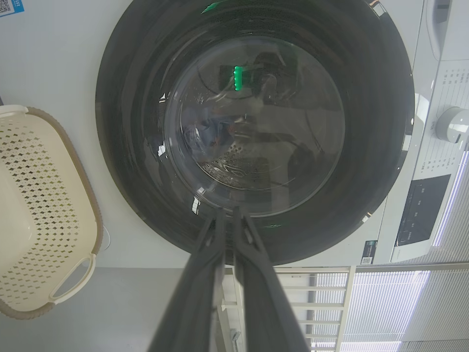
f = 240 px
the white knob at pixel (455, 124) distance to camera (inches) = 16.0
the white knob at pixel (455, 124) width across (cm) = 5.4
